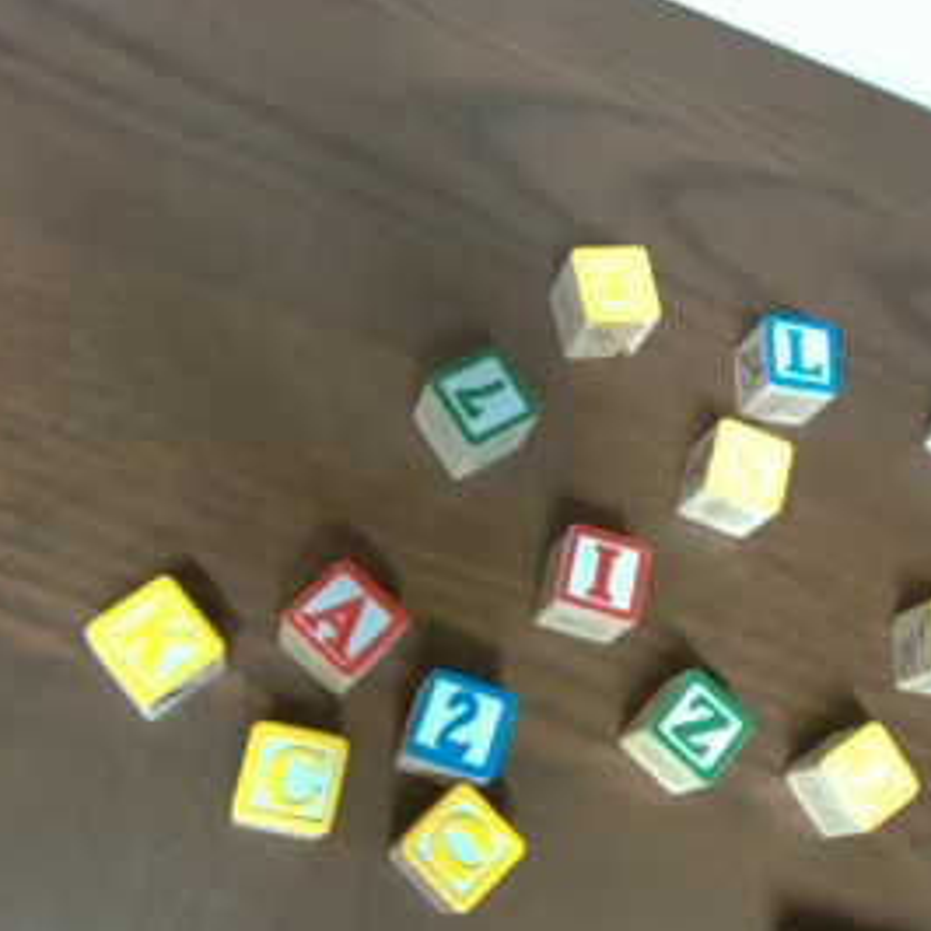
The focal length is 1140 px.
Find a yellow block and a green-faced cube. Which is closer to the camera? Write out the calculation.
Yellow block: pixel (299, 761), depth ≈ 34.7 cm
Green-faced cube: pixel (687, 733), depth ≈ 38.7 cm
Comparison: 34.7 < 38.7
Closer: yellow block
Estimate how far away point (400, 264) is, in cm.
43.2
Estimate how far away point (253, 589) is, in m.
0.386
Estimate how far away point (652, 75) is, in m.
0.490
